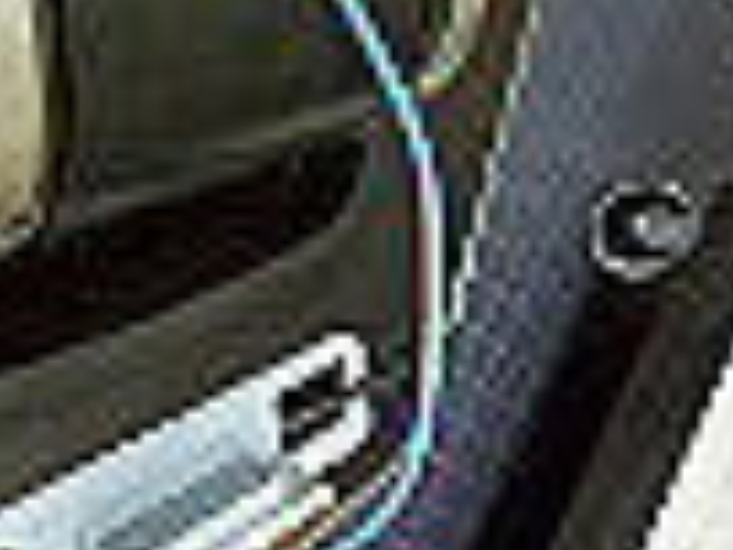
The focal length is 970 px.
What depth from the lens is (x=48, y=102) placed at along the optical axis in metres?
0.188

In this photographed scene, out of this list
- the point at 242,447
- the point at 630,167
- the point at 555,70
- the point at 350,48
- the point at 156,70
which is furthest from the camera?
the point at 630,167

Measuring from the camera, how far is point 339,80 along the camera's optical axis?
0.255m

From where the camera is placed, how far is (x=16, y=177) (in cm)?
18.8

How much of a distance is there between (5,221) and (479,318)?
101.5 centimetres

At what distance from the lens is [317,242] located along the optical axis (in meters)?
0.344

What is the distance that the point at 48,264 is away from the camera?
1.056ft

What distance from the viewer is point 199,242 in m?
0.340

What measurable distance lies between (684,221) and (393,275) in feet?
3.117

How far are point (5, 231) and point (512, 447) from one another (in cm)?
118.3

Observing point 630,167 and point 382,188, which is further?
point 630,167

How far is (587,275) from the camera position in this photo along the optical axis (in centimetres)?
137.1

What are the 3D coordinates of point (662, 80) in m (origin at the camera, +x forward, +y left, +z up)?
(1.394, -0.402, 0.269)

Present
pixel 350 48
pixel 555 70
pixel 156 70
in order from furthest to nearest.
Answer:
pixel 555 70 > pixel 350 48 > pixel 156 70

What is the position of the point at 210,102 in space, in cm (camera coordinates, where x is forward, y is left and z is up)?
(22.0, 3.6, 4.0)

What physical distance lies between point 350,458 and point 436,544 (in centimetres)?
86.9

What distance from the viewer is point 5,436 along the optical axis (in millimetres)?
290

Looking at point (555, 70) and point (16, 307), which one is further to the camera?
point (555, 70)

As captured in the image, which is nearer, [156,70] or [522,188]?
[156,70]

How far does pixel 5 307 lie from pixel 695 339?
99.4 cm

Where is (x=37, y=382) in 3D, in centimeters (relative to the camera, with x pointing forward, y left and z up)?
(26.8, 9.4, -3.1)

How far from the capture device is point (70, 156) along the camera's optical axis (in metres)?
0.196

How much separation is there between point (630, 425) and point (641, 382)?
51 mm
